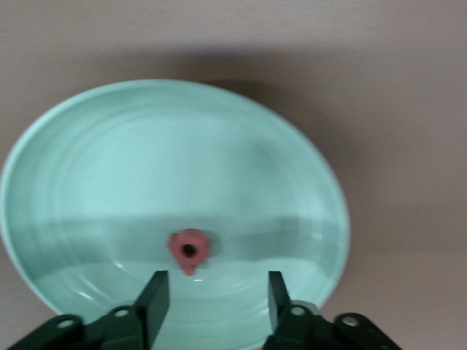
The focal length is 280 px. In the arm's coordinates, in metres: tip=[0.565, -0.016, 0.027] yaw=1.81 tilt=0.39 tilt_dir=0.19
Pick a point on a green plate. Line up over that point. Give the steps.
Green plate: pixel (136, 162)
Going straight down, the gripper lands at: (220, 251)
Gap right in the image ≈ -0.046 m
Gap up in the image ≈ 0.065 m
Image right, in the arm's axes = (cos(yaw), sin(yaw)) = (cos(1.81), sin(1.81)) = (-0.237, 0.972)
Image up, in the arm's axes = (-sin(yaw), cos(yaw)) = (-0.972, -0.237)
Move = gap right · image right + gap up · image up = -0.046 · (-0.237, 0.972) + 0.065 · (-0.972, -0.237) = (-0.052, -0.060) m
Goal = tip + move = (0.565, -0.016) + (-0.052, -0.060) = (0.513, -0.076) m
Distance to move = √((-0.052)² + (-0.060)²) = 0.079 m
Lined up to begin with (within 0.02 m)? 0.079 ≥ 0.02, so no
